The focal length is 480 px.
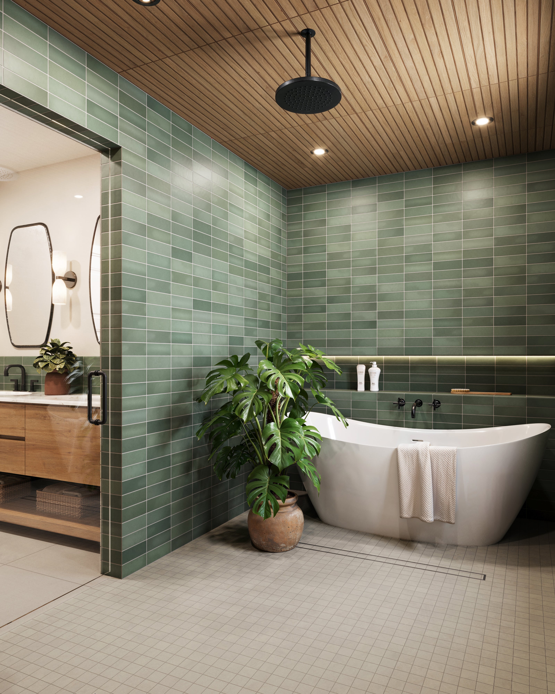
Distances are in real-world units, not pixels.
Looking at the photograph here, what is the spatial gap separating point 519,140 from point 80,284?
3214 millimetres

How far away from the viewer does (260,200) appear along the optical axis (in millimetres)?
4137

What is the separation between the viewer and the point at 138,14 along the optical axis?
214 cm

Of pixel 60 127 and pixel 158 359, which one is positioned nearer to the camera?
pixel 60 127

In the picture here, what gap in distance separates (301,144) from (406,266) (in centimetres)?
137

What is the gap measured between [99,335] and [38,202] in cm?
74

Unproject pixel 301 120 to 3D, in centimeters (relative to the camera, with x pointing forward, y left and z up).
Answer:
(319, -16, 150)

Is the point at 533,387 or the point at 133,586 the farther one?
the point at 533,387

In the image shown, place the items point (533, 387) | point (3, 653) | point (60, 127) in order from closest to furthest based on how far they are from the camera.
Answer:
point (3, 653) < point (60, 127) < point (533, 387)

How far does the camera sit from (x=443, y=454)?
295 centimetres

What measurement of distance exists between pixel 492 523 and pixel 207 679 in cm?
199

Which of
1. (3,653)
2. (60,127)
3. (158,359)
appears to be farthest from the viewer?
(158,359)

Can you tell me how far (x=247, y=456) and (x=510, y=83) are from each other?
108 inches

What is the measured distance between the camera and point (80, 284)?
264cm

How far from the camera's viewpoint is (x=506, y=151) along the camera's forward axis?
3.73 metres

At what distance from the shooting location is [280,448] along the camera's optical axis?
283 cm

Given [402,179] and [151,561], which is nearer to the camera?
[151,561]

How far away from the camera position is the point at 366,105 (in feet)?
9.86

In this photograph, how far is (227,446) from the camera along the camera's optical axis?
3.07 m

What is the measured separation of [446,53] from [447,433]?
2450 mm

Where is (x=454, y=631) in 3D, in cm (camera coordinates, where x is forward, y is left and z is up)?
(212, -78, -126)

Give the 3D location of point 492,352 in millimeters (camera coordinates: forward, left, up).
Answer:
(3855, -1726, -47)

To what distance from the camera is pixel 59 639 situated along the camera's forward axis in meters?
2.05
